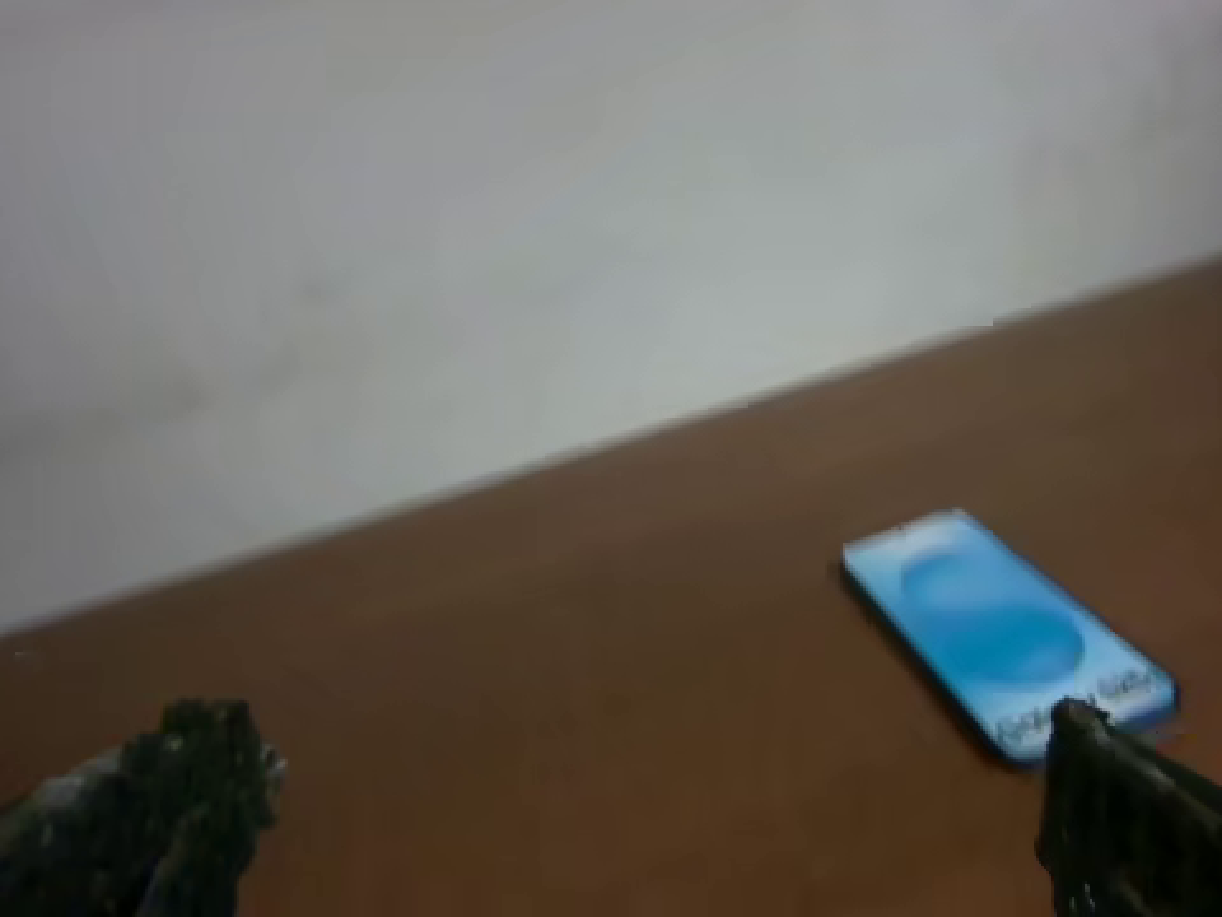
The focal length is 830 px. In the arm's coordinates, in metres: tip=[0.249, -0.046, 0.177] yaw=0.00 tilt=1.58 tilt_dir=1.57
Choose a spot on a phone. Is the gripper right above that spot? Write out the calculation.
Phone: at (1009, 640)
Where the gripper would land: below the image
Gap right in the image ~ 0.109 m
Gap up in the image ~ 0.218 m
Image right, in the arm's axes = (cos(yaw), sin(yaw)) = (cos(0.00), sin(0.00)) = (1.000, 0.000)
Image up, in the arm's axes = (-sin(yaw), cos(yaw)) = (0.000, 1.000)
Move = gap right * image right + gap up * image up = 0.109 * (1.000, 0.000) + 0.218 * (0.000, 1.000) = (0.109, 0.218) m
Goal = tip + move = (0.249, -0.046) + (0.109, 0.218) = (0.358, 0.172) m
Distance to move = sqrt(0.109**2 + 0.218**2) = 0.244 m
Lined up (within 0.02 m)? 0.244 >= 0.02, so no
